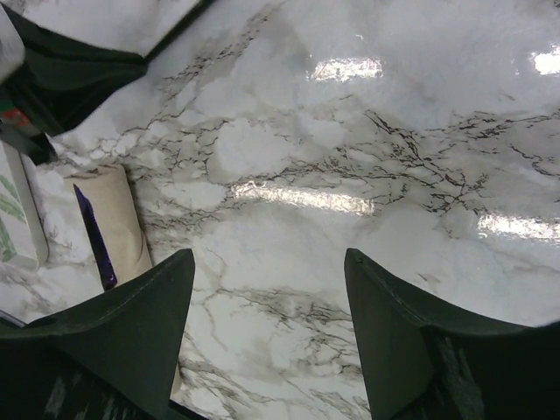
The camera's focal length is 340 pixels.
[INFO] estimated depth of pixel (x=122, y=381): 3.2in.
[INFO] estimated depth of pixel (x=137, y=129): 12.0in.
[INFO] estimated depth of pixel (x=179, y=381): 16.2in.
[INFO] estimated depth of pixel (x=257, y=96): 9.5in.
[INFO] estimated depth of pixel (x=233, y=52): 9.4in.
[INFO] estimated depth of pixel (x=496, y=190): 7.5in.
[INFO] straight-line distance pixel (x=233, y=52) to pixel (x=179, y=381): 14.6in.
